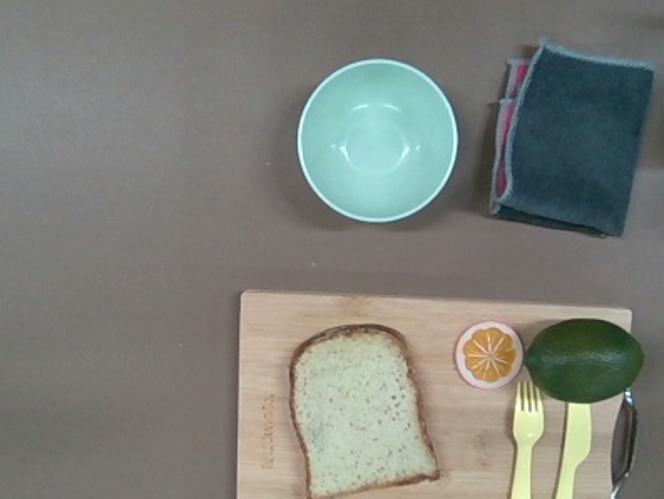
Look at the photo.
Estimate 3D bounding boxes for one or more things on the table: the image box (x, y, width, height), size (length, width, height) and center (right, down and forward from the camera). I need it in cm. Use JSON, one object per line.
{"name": "folded dark cloth", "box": [490, 42, 164, 194], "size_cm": [13.9, 11.4, 3.8], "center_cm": [19.0, -8.7, 52.0]}
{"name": "mint green bowl", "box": [298, 59, 160, 164], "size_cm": [11.8, 11.7, 4.7], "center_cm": [3.4, -8.3, 51.9]}

